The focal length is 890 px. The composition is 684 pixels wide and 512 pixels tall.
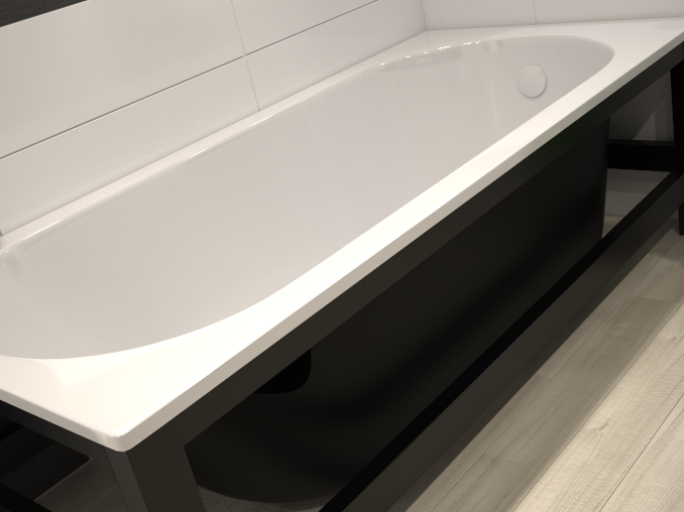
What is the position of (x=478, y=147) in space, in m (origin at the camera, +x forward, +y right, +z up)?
(3.07, 0.47, 0.37)

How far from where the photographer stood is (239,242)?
2.55m

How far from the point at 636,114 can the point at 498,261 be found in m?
1.08

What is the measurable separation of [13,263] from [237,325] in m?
0.84

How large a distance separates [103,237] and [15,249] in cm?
23

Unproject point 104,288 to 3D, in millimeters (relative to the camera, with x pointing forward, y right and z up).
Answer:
(2233, -593, -82)

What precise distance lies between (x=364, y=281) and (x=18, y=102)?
104cm

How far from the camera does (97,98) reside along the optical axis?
2282 mm

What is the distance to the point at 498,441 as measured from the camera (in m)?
2.12

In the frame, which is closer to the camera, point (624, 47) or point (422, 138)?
point (624, 47)

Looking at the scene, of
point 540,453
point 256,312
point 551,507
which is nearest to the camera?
point 256,312

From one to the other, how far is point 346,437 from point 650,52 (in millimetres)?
1340

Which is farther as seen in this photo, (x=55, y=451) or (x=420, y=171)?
(x=420, y=171)

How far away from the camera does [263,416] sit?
65.7 inches

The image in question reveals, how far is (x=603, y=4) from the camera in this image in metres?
2.81

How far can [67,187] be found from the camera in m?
2.25

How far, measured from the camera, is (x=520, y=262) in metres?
2.22

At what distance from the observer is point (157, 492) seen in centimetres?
129

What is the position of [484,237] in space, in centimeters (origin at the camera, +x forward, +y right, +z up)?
(205, 33, 4)

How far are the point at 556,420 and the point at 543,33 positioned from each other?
4.29 ft

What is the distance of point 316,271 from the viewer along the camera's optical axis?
157 cm

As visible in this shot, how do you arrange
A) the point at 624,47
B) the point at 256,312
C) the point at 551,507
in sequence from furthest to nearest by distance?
1. the point at 624,47
2. the point at 551,507
3. the point at 256,312
